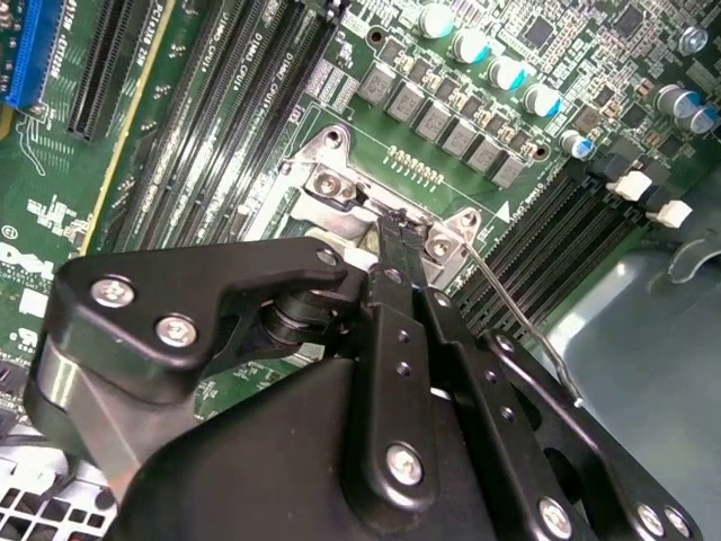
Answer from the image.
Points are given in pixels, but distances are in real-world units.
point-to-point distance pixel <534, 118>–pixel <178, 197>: 12.0 centimetres
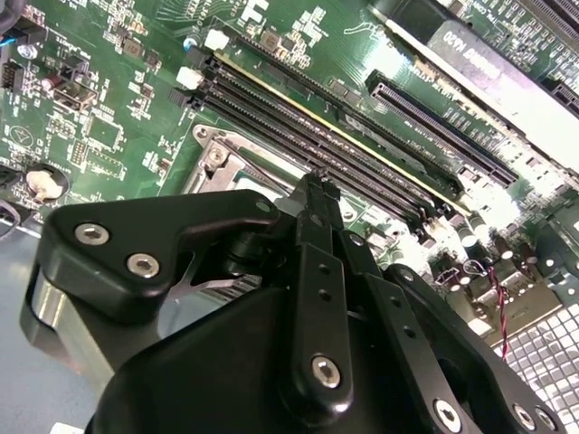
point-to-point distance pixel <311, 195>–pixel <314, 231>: 3.2 centimetres
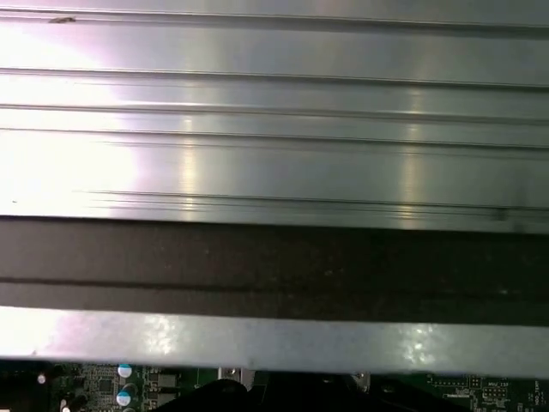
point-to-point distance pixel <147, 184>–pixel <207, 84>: 7.5 centimetres
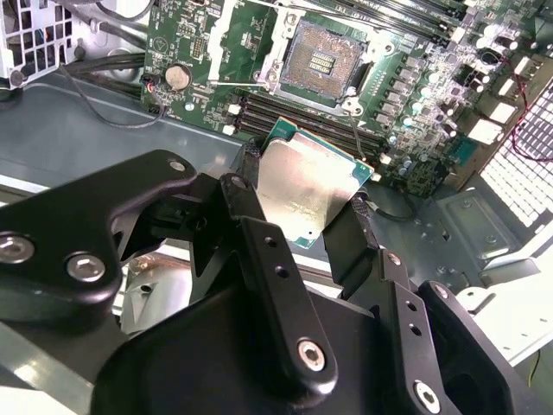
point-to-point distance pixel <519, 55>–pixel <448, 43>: 6.2 centimetres
